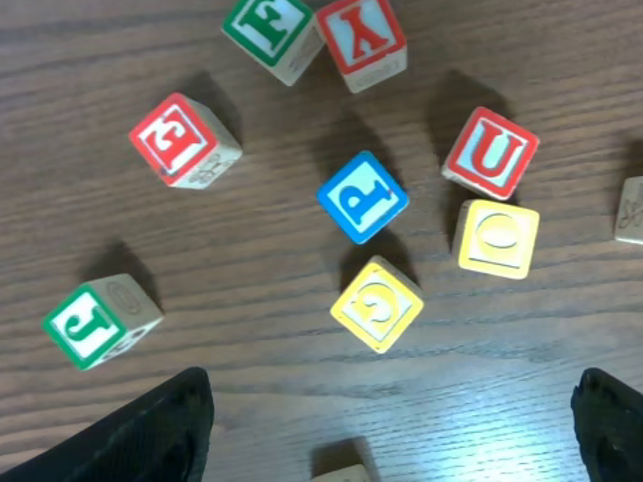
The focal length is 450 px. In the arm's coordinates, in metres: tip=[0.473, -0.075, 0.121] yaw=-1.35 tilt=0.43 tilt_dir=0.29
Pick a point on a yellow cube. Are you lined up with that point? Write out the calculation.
Yellow cube: at (377, 306)
Where the gripper would land: (392, 308)
Error right in the image ~ -0.007 m
Error up in the image ~ 0.001 m
Image right, in the arm's axes = (cos(yaw), sin(yaw)) = (cos(-1.35), sin(-1.35)) = (0.219, -0.976)
Image up, in the arm's axes = (-sin(yaw), cos(yaw)) = (0.976, 0.219)
Move = error right * image right + error up * image up = -0.007 * (0.219, -0.976) + 0.001 * (0.976, 0.219) = (-0.001, 0.007) m
Target = tip + move = (0.473, -0.075) + (-0.001, 0.007) = (0.472, -0.068) m
Length of the move = sqrt((-0.001)**2 + 0.007**2) = 0.007 m
Lined up (within 0.02 m)? 0.007 < 0.02, so yes
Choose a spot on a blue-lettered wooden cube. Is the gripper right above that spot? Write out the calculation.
Blue-lettered wooden cube: at (362, 197)
Where the gripper would land: (392, 308)
Error right in the image ~ -0.014 m
Error up in the image ~ 0.047 m
Image right, in the arm's axes = (cos(yaw), sin(yaw)) = (cos(-1.35), sin(-1.35)) = (0.219, -0.976)
Image up, in the arm's axes = (-sin(yaw), cos(yaw)) = (0.976, 0.219)
Move = error right * image right + error up * image up = -0.014 * (0.219, -0.976) + 0.047 * (0.976, 0.219) = (0.043, 0.024) m
Target = tip + move = (0.473, -0.075) + (0.043, 0.024) = (0.516, -0.051) m
Length of the move = sqrt(0.043**2 + 0.024**2) = 0.049 m
Lined up (within 0.02 m)? 0.049 >= 0.02, so no
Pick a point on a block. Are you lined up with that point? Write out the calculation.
Block: at (107, 316)
Where the gripper would land: (392, 308)
Error right in the image ~ -0.128 m
Error up in the image ~ -0.007 m
Image right, in the arm's axes = (cos(yaw), sin(yaw)) = (cos(-1.35), sin(-1.35)) = (0.219, -0.976)
Image up, in the arm's axes = (-sin(yaw), cos(yaw)) = (0.976, 0.219)
Move = error right * image right + error up * image up = -0.128 * (0.219, -0.976) + (-0.007) * (0.976, 0.219) = (-0.035, 0.123) m
Target = tip + move = (0.473, -0.075) + (-0.035, 0.123) = (0.438, 0.048) m
Length of the move = sqrt((-0.035)**2 + 0.123**2) = 0.128 m
Lined up (within 0.02 m)? 0.128 >= 0.02, so no
